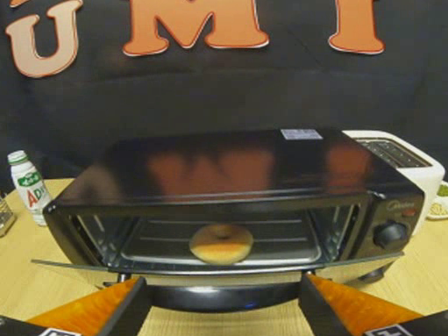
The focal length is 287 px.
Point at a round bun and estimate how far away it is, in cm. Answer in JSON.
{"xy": [221, 243], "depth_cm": 32.7}
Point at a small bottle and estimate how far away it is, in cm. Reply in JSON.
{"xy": [29, 186], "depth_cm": 46.2}
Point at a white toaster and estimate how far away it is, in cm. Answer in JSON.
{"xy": [412, 161], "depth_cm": 38.5}
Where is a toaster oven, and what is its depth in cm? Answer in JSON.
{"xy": [231, 207], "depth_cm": 23.8}
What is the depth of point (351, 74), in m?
0.670
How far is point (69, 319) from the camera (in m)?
0.094
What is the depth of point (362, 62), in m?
0.645
